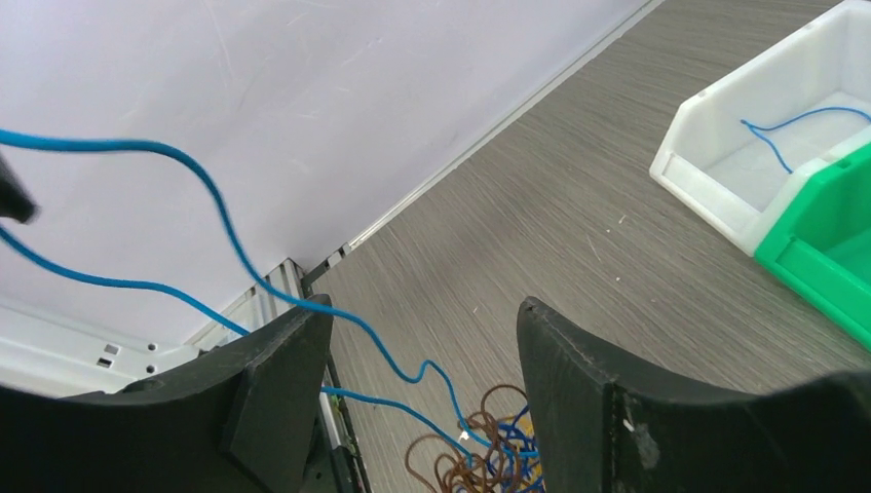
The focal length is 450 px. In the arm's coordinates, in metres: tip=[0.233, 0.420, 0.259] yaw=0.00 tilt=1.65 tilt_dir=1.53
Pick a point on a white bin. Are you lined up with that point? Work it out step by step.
White bin: at (821, 74)
Going straight down, the gripper lands: below the picture
Offset right in the picture ≈ 0.273 m
Offset up in the picture ≈ 0.272 m
Picture right, in the arm's axes = (cos(yaw), sin(yaw)) = (cos(0.00), sin(0.00)) = (1.000, 0.000)
Picture up, in the arm's axes = (-sin(yaw), cos(yaw)) = (0.000, 1.000)
Move = offset right × picture right + offset up × picture up = 0.273 × (1.000, 0.000) + 0.272 × (0.000, 1.000) = (0.273, 0.272) m
New position = tip + move = (0.233, 0.420) + (0.273, 0.272) = (0.506, 0.692) m
Distance to move = √(0.273² + 0.272²) = 0.385 m
Lined up (within 0.02 m)? 0.385 ≥ 0.02, so no
